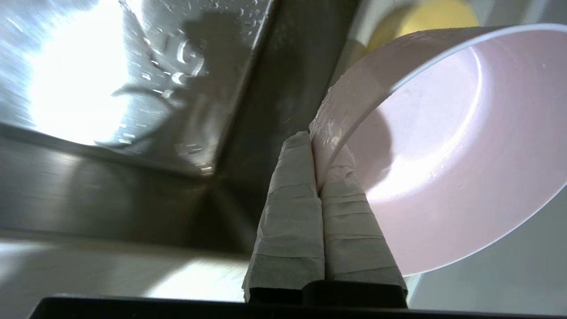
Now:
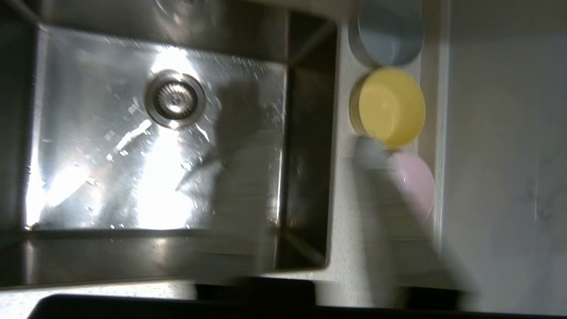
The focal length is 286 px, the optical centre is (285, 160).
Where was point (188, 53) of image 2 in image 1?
out of view
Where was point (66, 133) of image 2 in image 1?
out of view
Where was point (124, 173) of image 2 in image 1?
out of view
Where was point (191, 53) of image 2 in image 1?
out of view
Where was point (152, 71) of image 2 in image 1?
out of view
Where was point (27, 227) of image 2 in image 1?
out of view
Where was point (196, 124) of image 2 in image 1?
out of view
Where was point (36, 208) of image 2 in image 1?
out of view
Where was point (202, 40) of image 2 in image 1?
out of view
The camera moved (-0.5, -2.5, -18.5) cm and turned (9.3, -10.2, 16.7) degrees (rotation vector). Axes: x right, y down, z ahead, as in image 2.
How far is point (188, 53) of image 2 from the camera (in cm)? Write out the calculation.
Same point in image 1: out of view, so can't triangulate
Depth by eye ≈ 61.2 cm
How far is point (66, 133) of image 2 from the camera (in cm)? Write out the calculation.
Same point in image 1: out of view, so can't triangulate
Depth by eye ≈ 53.4 cm
